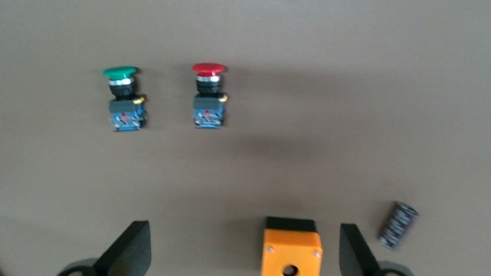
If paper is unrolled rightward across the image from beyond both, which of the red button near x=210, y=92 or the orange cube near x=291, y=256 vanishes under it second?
The orange cube.
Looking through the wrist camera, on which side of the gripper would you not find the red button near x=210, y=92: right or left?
Right.
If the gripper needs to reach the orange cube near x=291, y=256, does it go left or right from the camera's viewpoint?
Right.
